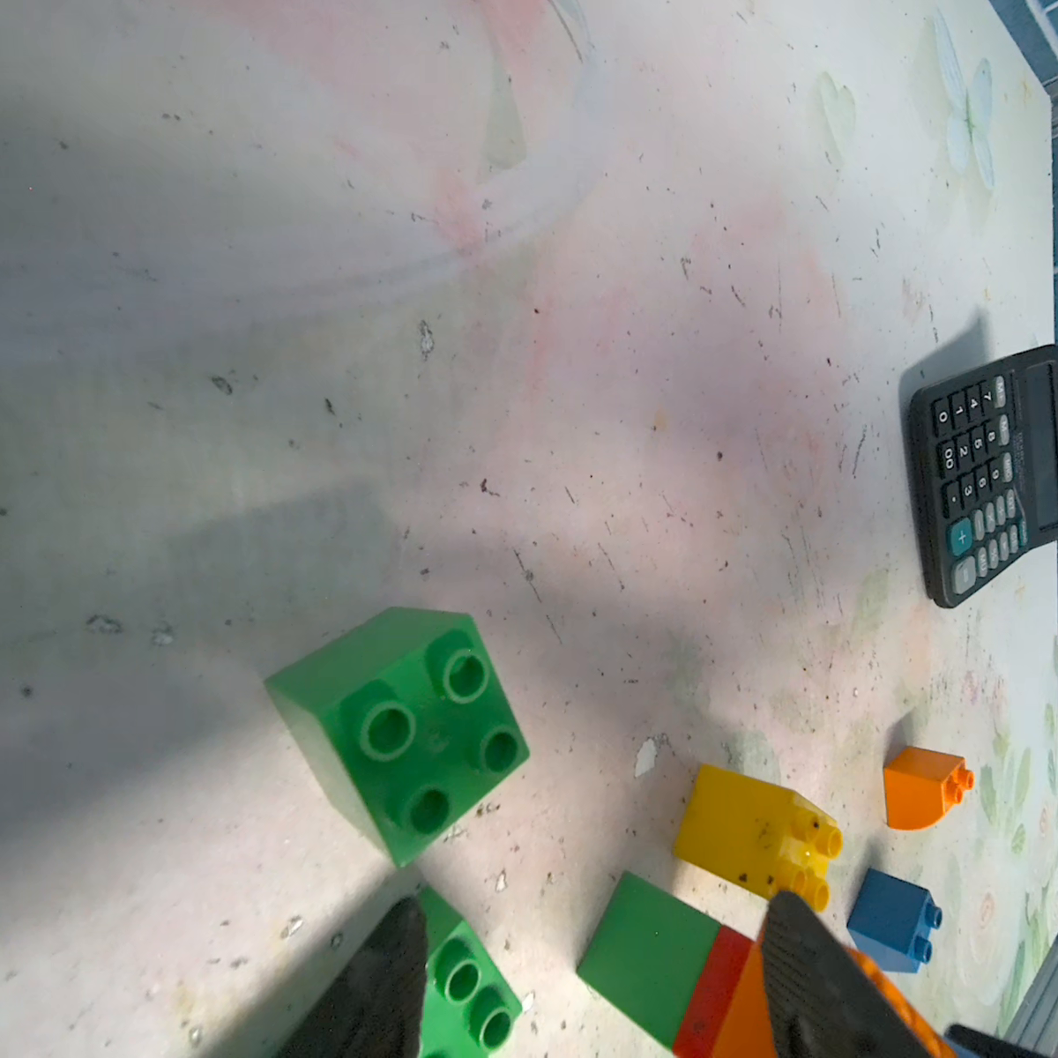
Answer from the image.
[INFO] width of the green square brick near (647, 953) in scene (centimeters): 3.5
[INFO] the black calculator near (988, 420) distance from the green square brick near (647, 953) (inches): 13.1
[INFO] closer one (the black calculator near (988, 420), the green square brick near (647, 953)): green square brick
